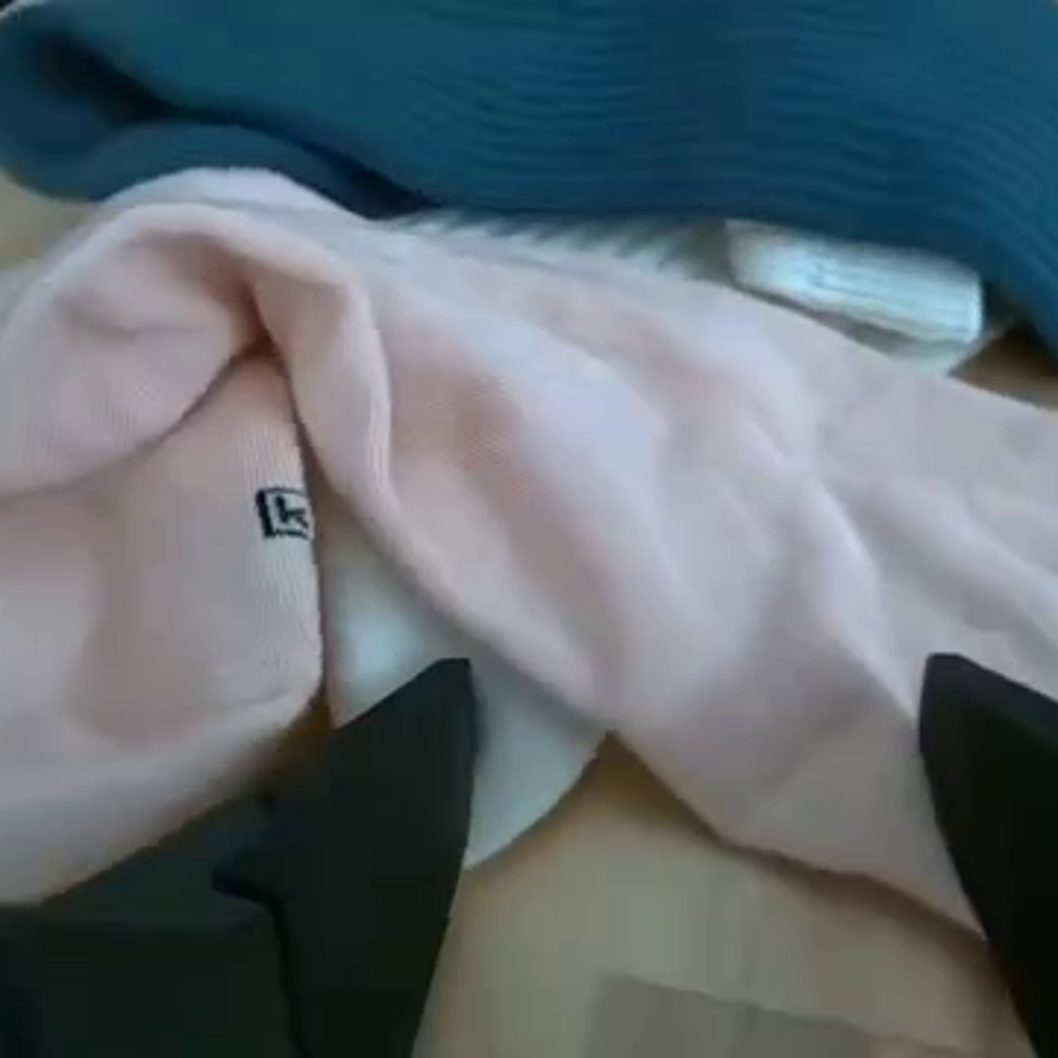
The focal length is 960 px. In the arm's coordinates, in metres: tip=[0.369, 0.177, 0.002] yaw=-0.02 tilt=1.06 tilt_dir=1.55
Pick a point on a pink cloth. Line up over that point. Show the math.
Pink cloth: pixel (844, 768)
Going straight down, the gripper lands at: (714, 694)
Error right in the image ≈ 0.015 m
Error up in the image ≈ -0.007 m
Image right, in the arm's axes = (cos(yaw), sin(yaw)) = (cos(-0.02), sin(-0.02)) = (1.000, -0.020)
Image up, in the arm's axes = (-sin(yaw), cos(yaw)) = (0.020, 1.000)
Move = error right · image right + error up · image up = 0.015 · (1.000, -0.020) + (-0.007) · (0.020, 1.000) = (0.015, -0.007) m
Goal = tip + move = (0.369, 0.177) + (0.015, -0.007) = (0.384, 0.170) m
Distance to move = √(0.015² + (-0.007)²) = 0.017 m
Lined up to begin with (within 0.02 m)? 0.017 < 0.02, so yes
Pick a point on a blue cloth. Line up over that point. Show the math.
Blue cloth: pixel (636, 119)
Going straight down, the gripper lands at: (714, 694)
Error right in the image ≈ -0.008 m
Error up in the image ≈ 0.093 m
Image right, in the arm's axes = (cos(yaw), sin(yaw)) = (cos(-0.02), sin(-0.02)) = (1.000, -0.020)
Image up, in the arm's axes = (-sin(yaw), cos(yaw)) = (0.020, 1.000)
Move = error right · image right + error up · image up = -0.008 · (1.000, -0.020) + 0.093 · (0.020, 1.000) = (-0.006, 0.093) m
Goal = tip + move = (0.369, 0.177) + (-0.006, 0.093) = (0.363, 0.270) m
Distance to move = √((-0.006)² + 0.093²) = 0.093 m
Lined up to begin with (within 0.02 m)? 0.093 ≥ 0.02, so no
